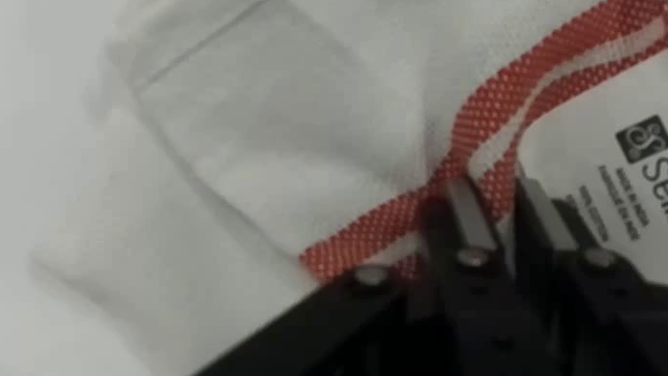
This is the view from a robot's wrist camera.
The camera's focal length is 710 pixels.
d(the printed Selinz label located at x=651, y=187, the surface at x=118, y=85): 13.7 centimetres
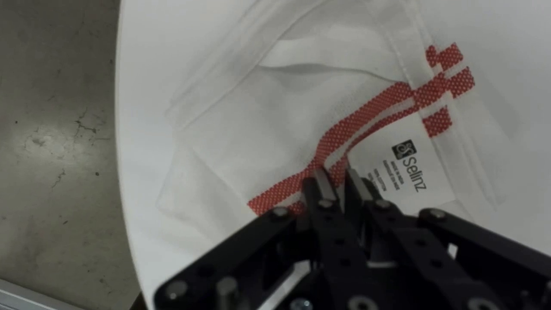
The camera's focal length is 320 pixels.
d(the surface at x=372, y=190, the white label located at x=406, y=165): 4.8 centimetres
